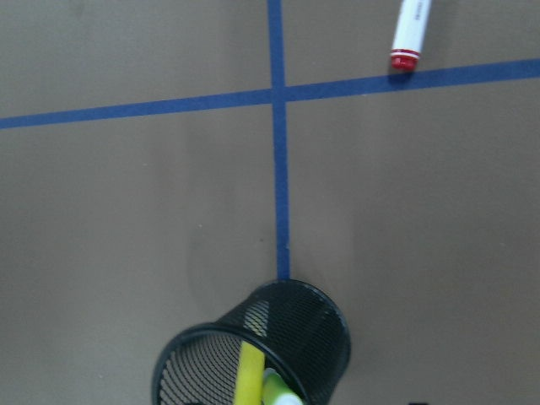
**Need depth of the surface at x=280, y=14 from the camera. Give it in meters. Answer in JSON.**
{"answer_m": 0.254}

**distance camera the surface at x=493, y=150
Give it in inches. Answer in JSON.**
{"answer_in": 8.4}

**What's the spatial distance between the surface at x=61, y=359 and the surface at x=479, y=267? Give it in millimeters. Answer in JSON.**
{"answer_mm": 368}

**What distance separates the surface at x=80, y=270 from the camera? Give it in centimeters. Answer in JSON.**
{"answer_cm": 34.7}

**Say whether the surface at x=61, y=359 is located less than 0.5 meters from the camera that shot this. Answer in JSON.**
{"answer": true}

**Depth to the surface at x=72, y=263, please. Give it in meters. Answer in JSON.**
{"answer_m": 0.350}

